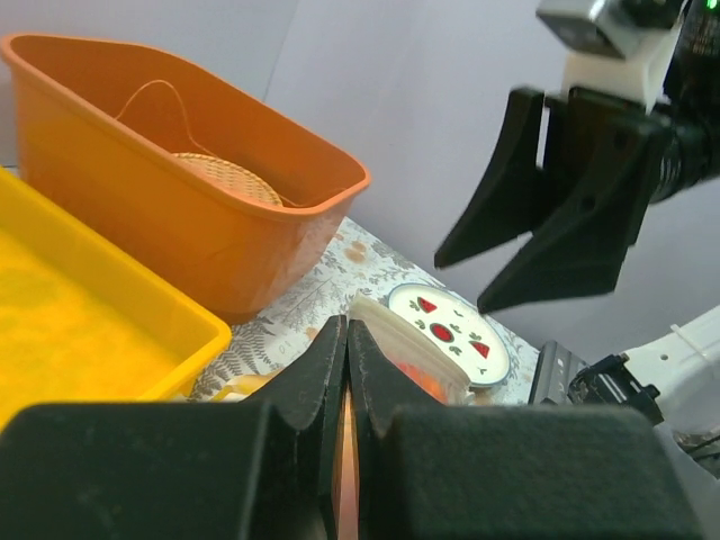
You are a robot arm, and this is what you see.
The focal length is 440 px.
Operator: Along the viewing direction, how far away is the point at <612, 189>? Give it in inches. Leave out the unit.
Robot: 8.5
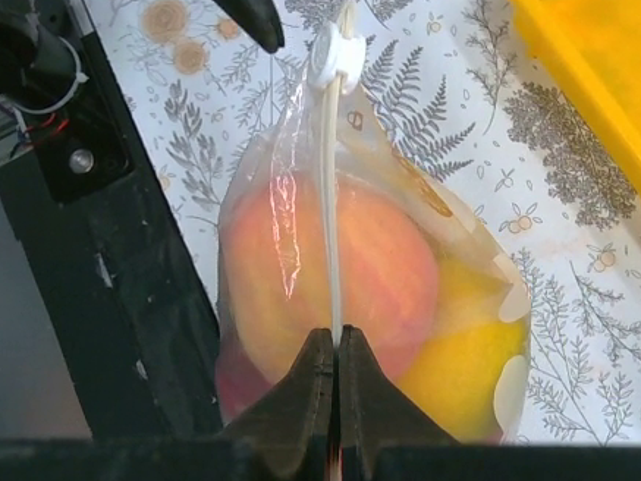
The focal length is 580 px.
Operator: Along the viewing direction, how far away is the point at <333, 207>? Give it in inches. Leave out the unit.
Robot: 6.0
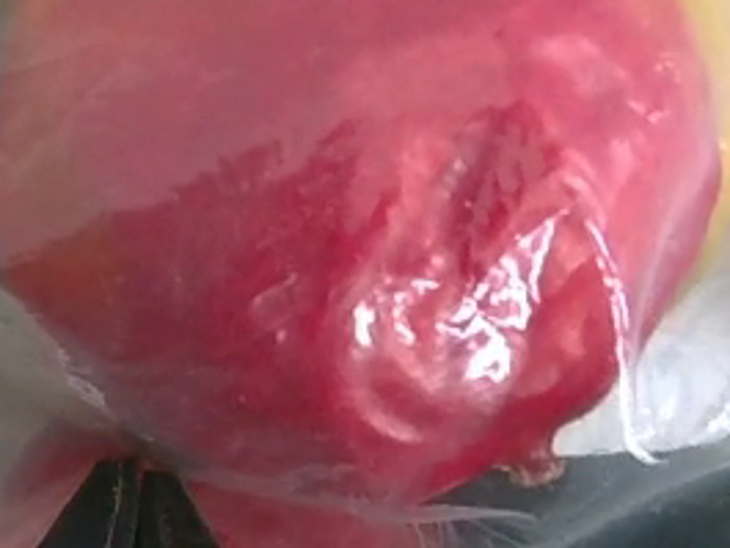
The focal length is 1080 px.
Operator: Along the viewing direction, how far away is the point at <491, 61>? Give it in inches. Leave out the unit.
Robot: 4.6
